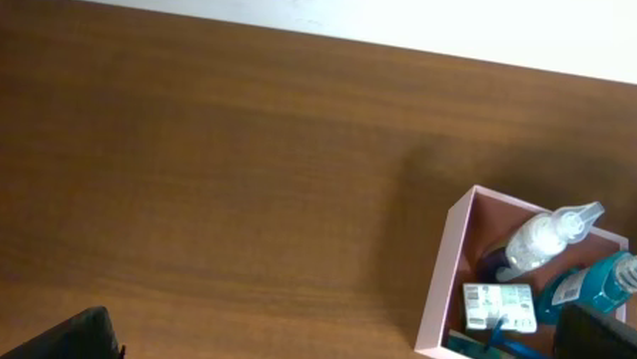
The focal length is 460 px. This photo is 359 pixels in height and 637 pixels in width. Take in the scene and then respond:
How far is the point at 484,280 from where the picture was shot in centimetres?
57.7

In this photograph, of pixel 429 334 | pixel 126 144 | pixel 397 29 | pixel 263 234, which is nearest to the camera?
pixel 429 334

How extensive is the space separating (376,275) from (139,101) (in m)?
0.407

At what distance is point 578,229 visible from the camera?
440mm

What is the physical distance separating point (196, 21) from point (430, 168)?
0.425 meters

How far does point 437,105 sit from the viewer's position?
68.9 cm

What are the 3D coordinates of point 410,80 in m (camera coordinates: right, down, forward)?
(0.143, -0.154, 0.704)

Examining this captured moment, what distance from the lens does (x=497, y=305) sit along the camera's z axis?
1.786 ft

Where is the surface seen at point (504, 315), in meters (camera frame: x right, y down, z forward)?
(0.222, 0.162, 0.541)

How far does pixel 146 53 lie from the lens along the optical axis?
693mm

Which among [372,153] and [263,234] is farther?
[372,153]

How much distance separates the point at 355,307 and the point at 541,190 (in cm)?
31.7

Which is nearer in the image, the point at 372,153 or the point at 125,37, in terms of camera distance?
the point at 372,153

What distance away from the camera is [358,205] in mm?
617

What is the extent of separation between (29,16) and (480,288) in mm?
753

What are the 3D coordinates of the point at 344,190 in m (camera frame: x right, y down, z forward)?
(0.035, 0.015, 0.623)

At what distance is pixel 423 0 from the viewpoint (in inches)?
25.07

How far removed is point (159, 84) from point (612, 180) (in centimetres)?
67.8

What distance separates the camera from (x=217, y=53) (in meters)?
0.702

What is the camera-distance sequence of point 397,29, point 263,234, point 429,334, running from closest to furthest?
1. point 429,334
2. point 263,234
3. point 397,29

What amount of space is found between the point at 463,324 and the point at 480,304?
1.37 inches

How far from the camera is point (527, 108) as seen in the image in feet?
2.287
